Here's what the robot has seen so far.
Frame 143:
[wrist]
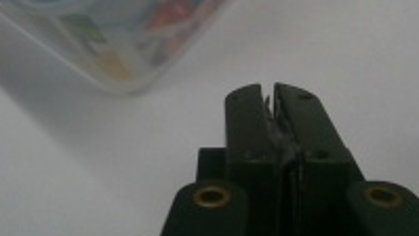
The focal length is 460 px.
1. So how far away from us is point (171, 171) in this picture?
16.5 centimetres
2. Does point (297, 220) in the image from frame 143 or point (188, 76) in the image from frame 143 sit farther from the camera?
point (188, 76) in the image from frame 143
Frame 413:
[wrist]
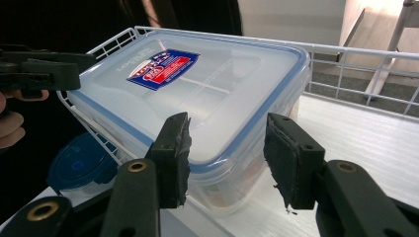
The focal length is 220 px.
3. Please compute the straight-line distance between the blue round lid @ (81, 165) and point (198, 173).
40.2 centimetres
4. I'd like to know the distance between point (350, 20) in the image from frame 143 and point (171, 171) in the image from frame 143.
9.1 centimetres
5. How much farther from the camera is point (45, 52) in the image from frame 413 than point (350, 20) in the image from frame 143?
4.8 centimetres
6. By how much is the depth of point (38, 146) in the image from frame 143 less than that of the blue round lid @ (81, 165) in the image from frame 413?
23.4 centimetres
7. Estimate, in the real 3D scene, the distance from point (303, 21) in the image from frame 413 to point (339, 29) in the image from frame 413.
23.0 centimetres
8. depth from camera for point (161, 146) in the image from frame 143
17.2 centimetres
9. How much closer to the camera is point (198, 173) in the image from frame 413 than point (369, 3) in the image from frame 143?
7.1 centimetres
